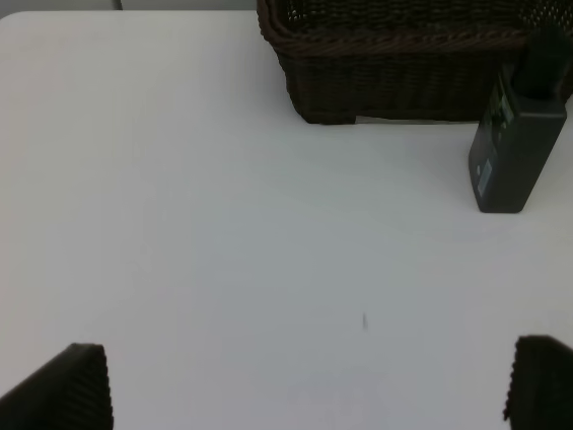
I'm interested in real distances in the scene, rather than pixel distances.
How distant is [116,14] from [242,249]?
329 mm

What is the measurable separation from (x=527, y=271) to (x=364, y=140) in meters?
0.170

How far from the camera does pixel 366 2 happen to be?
613mm

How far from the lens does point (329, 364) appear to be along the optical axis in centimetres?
39.4

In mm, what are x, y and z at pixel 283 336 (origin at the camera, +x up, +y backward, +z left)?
(-80, -407, 2)

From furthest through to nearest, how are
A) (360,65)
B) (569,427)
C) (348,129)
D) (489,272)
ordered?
(348,129) > (360,65) > (489,272) > (569,427)

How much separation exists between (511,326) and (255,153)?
239 millimetres

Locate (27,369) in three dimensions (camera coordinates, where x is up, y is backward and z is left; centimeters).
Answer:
(-9.6, -39.0, 16.1)

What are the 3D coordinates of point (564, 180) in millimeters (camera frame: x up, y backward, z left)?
(28, -501, -226)

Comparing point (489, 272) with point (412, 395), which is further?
point (489, 272)

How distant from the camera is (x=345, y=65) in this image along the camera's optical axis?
18.58 inches

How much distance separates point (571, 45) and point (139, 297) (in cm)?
32.4

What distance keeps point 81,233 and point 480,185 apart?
0.302 m

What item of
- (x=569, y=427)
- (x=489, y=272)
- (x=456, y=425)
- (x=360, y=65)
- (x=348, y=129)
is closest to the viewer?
(x=569, y=427)

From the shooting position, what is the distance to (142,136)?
52.4 cm

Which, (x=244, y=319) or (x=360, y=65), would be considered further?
(x=360, y=65)

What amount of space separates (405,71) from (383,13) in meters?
0.166

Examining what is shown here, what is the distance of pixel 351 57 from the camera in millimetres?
462

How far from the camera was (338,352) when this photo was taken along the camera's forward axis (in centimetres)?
40.0

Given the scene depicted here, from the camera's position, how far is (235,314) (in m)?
0.416

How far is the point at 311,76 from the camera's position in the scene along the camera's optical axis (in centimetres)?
48.3

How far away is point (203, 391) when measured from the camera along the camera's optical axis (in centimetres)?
38.2

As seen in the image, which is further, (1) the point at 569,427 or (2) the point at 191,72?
(2) the point at 191,72
